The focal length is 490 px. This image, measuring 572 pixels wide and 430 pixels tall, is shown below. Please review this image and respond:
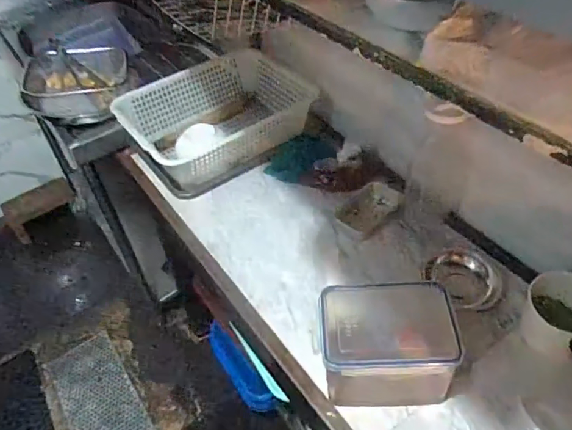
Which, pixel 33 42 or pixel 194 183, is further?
pixel 33 42

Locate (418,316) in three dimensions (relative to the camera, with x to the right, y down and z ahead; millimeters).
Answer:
(178, 136, 656)

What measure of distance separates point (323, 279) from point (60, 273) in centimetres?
164.1

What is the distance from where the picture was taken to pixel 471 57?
0.408 metres

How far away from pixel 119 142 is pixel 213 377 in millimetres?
841

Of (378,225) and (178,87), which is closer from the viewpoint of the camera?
(378,225)

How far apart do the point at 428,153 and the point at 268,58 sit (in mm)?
516

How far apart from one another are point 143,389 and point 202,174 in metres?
0.917

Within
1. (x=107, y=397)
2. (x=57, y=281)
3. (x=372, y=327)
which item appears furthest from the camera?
(x=57, y=281)

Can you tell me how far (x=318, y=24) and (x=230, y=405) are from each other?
1209 mm

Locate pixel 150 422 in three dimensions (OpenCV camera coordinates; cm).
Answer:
(-41.8, 64.2, 151.0)

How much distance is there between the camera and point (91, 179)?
1223 mm

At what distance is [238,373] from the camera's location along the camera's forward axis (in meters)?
1.349

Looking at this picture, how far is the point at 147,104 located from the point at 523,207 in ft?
2.767

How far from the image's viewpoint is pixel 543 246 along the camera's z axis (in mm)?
799

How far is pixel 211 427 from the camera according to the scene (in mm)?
1457

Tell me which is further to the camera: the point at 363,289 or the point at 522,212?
the point at 522,212

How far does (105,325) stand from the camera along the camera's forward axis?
1.694 m

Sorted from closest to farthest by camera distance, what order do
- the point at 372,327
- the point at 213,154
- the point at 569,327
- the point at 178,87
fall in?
the point at 372,327
the point at 569,327
the point at 213,154
the point at 178,87

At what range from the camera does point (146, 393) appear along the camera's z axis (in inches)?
62.50

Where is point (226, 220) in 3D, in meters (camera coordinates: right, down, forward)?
(-0.119, 0.010, 0.977)

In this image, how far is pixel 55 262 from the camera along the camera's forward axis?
6.929 ft

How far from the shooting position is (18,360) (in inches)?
76.93
